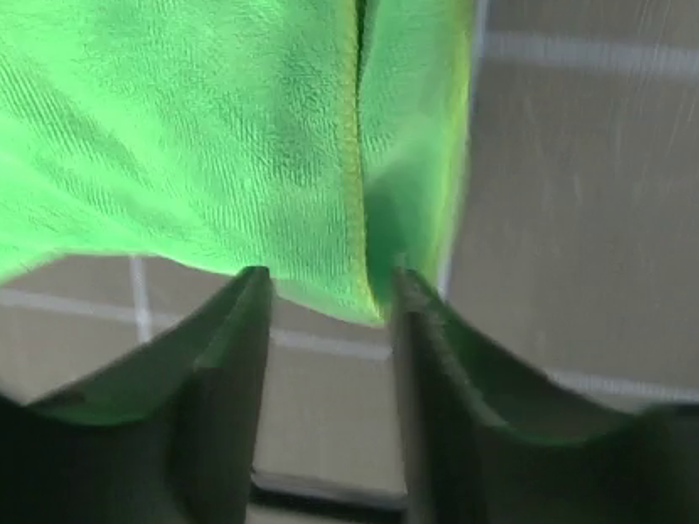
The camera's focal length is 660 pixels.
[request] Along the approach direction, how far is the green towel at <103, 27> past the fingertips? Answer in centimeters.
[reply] Estimated 6.1 centimeters.
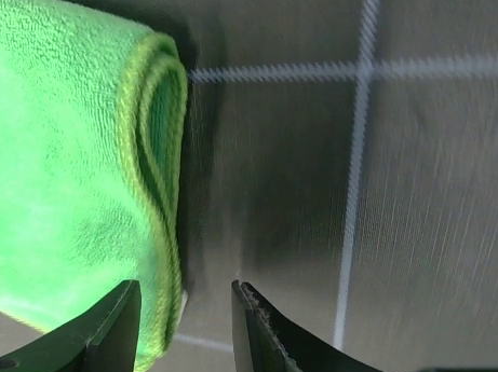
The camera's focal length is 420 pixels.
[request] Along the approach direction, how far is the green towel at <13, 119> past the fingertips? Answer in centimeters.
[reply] Estimated 3.8 centimeters.
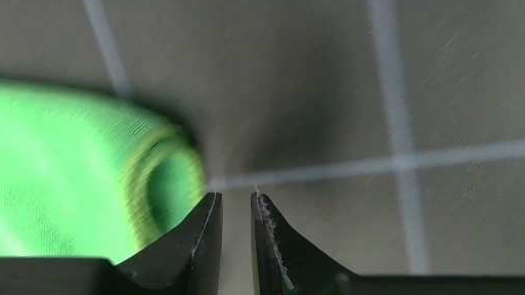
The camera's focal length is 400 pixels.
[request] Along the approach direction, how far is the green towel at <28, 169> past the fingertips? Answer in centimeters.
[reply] Estimated 2.6 centimeters.
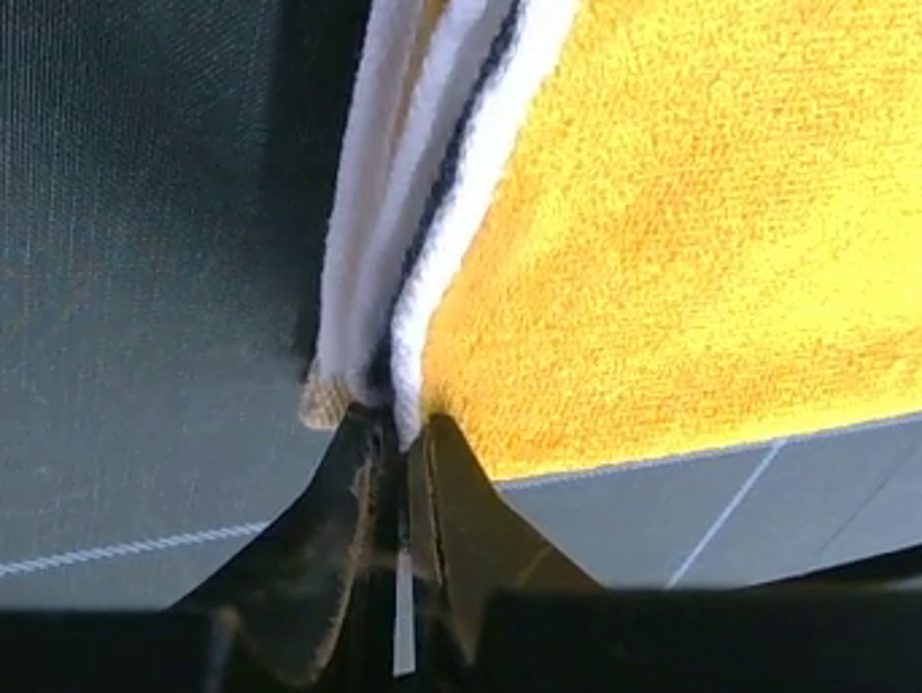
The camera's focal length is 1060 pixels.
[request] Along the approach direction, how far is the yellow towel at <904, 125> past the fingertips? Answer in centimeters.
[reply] Estimated 3.2 centimeters.
